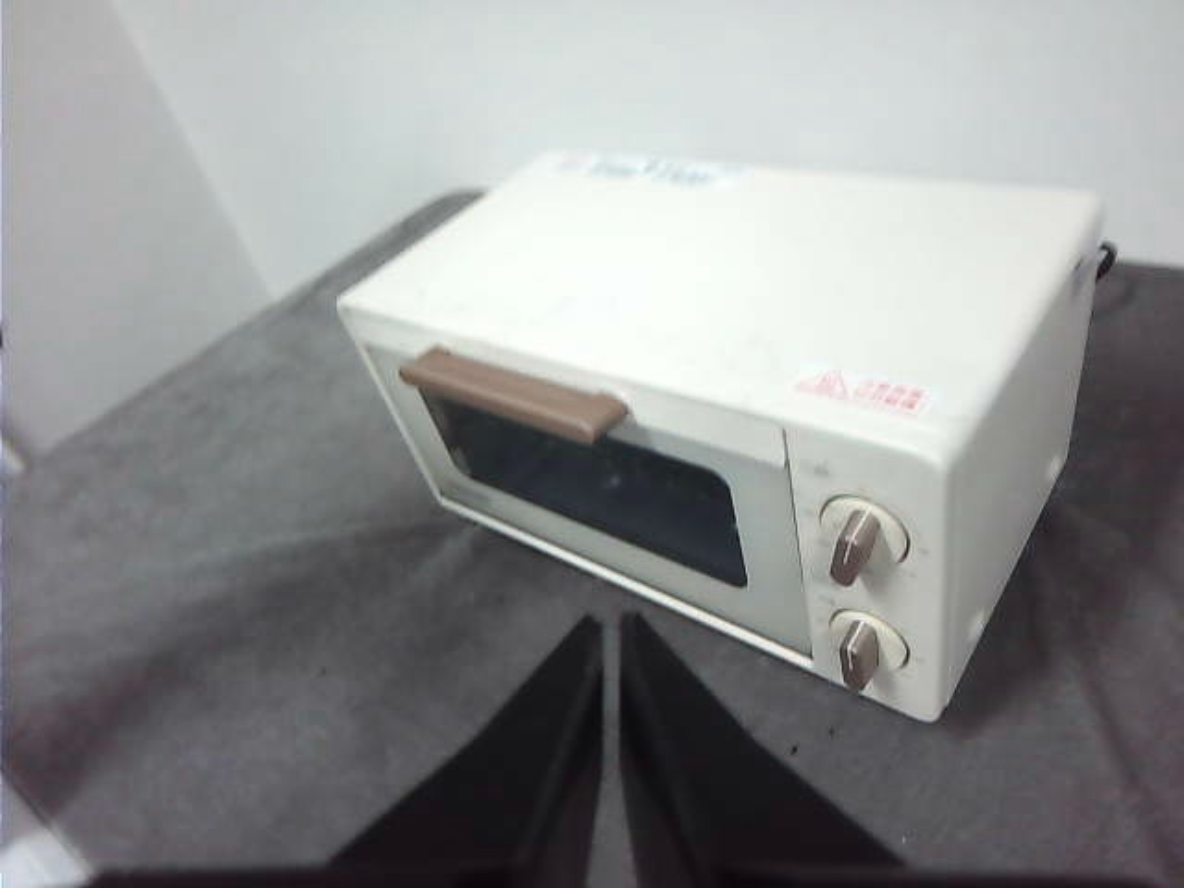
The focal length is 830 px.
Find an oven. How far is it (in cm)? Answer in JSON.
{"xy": [740, 354], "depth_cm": 36.2}
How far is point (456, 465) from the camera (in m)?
0.564
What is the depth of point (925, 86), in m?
0.695
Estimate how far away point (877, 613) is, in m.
0.370
